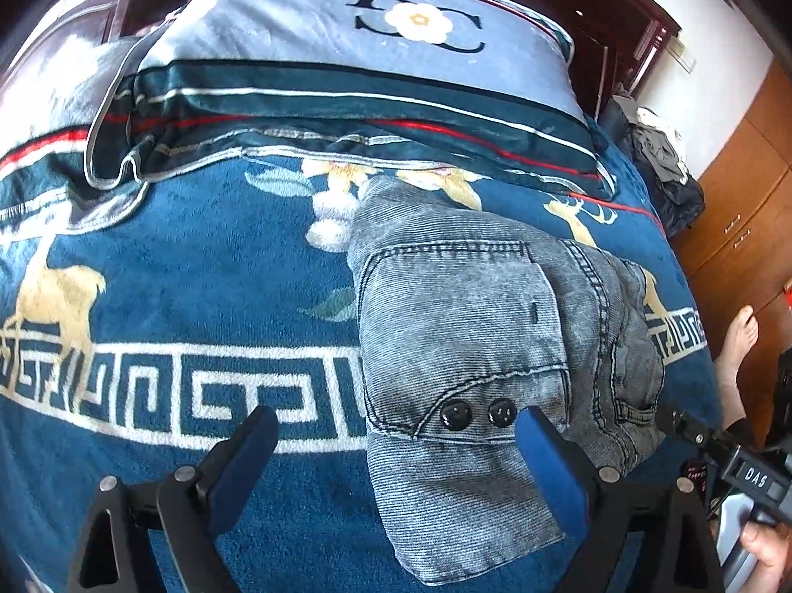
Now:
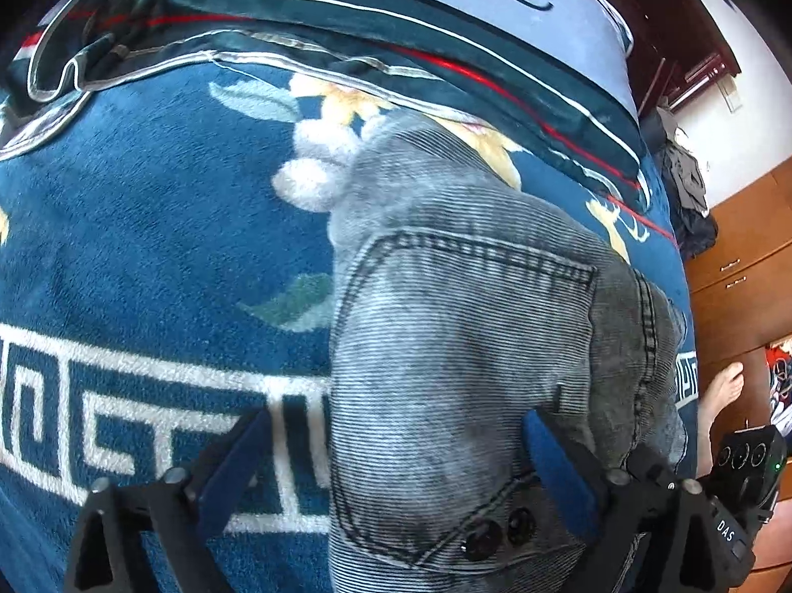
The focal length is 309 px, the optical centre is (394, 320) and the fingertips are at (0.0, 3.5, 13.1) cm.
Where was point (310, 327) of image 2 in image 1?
[345, 318]
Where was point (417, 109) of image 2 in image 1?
[394, 168]
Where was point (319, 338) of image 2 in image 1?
[351, 324]
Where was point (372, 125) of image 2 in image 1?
[364, 189]
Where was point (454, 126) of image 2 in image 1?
[425, 174]
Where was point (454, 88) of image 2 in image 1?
[419, 144]
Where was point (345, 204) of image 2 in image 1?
[353, 242]
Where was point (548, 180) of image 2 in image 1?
[508, 195]
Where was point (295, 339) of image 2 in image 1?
[336, 325]
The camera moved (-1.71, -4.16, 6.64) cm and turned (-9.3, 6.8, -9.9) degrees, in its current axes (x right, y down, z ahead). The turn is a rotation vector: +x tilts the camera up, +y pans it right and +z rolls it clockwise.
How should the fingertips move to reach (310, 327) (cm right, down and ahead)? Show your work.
Match in image 1: (345, 318)
Lens distortion: small
Corrected for the turn = (345, 318) rotated by (9.3, -6.8, 9.9) degrees = (311, 255)
Disparity in y = 255 - 327 = -72 px
Pixels from centre = 255 - 320 = -65 px
Depth = (focal length * move down - pixels from centre * move ahead) / disparity = (309 * (-4.16) - (-65) * 6.64) / (-72) = (-1285.44 - (-431.6)) / (-72) = -853.84 / (-72) = 11.9 cm
Right of the camera = (x - centre x) * depth / focal length = (310 - 394) * 11.9 / 309 = -3.2 cm
Down from the camera = (y - centre y) * depth / focal length = (327 - 320) * 11.9 / 309 = 0.3 cm
Offset = (right, down, depth) - fingertips = (-3.2, 0.3, 11.9) - (0.0, 3.5, 13.1) = (-3.2, -3.2, -1.2) cm
Would the fingertips close on that exact spot? no
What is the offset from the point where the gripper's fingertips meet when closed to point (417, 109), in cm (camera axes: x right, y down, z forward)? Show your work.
Match in image 1: (394, 168)
Lens distortion: large, but it mostly cancels out here
Corrected for the turn = (394, 168) rotated by (9.3, -6.8, 9.9) degrees = (389, 99)
Disparity in x = 389 - 417 = -28 px
Pixels from centre = 389 - 394 = -5 px
Depth = (focal length * move right - pixels from centre * move ahead) / disparity = (309 * (-1.71) - (-5) * 6.64) / (-28) = (-528.39 - (-33.2)) / (-28) = -495.19 / (-28) = 17.7 cm
Right of the camera ≈ 1.6 cm
Down from the camera ≈ -14.6 cm
Offset = (right, down, depth) - fingertips = (1.6, -14.6, 17.7) - (0.0, 3.5, 13.1) = (1.6, -18.1, 4.6) cm
Would the fingertips close on that exact spot? no
